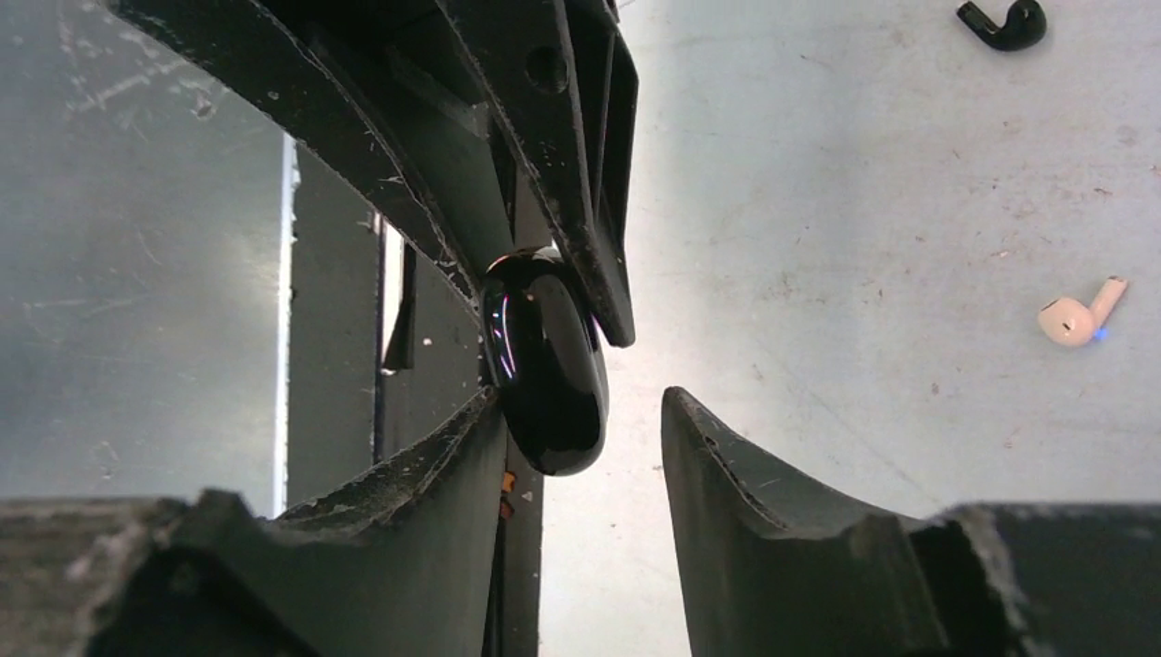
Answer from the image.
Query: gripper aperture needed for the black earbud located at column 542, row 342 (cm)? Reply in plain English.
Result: Width-wise, the black earbud located at column 542, row 342 comes in at 2.5 centimetres.
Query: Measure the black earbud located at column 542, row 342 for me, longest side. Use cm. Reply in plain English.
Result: The longest side of the black earbud located at column 542, row 342 is approximately 5.2 centimetres.
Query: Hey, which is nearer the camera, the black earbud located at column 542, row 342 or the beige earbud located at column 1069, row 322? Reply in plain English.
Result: Out of the black earbud located at column 542, row 342 and the beige earbud located at column 1069, row 322, closest to the camera is the black earbud.
